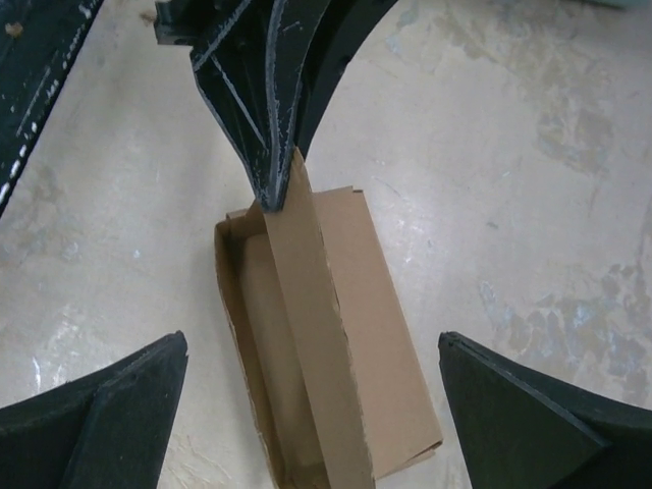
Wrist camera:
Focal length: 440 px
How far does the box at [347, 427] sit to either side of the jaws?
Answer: 0.6 inches to the right
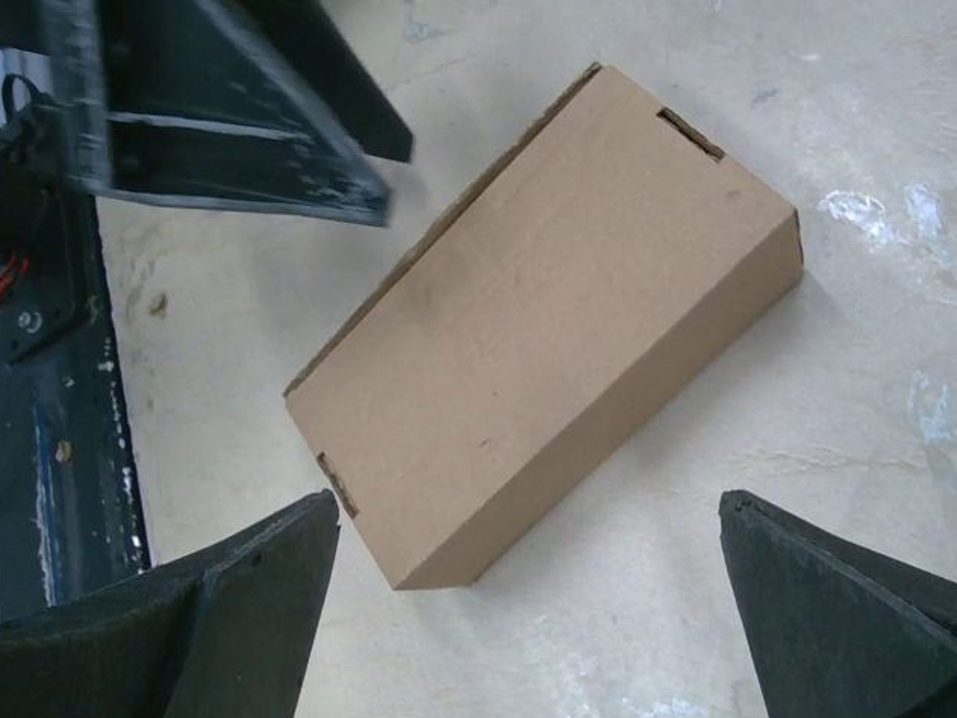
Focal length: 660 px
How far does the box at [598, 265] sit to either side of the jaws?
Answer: 0.9 inches to the right
